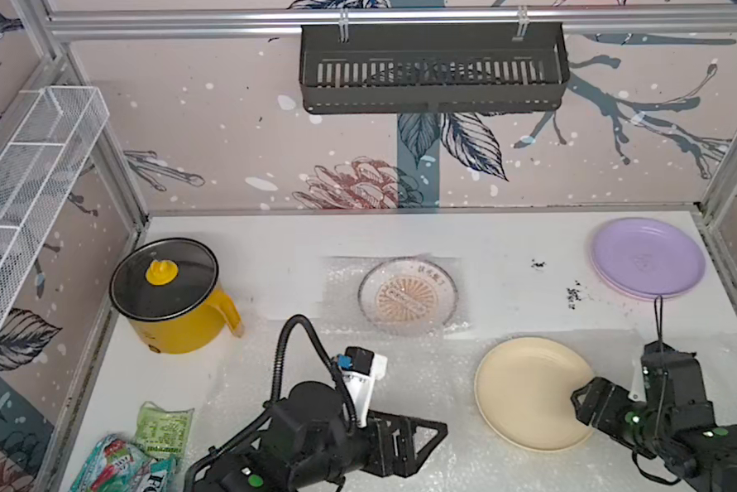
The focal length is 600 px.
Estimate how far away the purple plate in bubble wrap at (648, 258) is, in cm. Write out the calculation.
Endpoints: (590, 258), (705, 258)
True span ~ 20.8 cm
Span in pixels = 705 - 590 = 115 px
Depth = focal length * true span / span in pixels = 600 * 20.8 / 115 = 108.5 cm
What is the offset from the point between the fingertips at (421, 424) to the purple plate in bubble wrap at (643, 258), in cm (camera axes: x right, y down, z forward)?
43.7, -21.7, 35.8
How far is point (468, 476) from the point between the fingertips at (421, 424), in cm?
15.5
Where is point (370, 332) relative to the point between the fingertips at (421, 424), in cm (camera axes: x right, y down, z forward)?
-7.4, -9.4, 21.8
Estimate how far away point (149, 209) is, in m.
1.261
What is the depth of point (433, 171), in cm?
121.5
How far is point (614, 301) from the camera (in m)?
1.086
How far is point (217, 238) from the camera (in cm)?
120.2
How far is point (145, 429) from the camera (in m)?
0.925
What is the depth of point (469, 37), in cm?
93.9
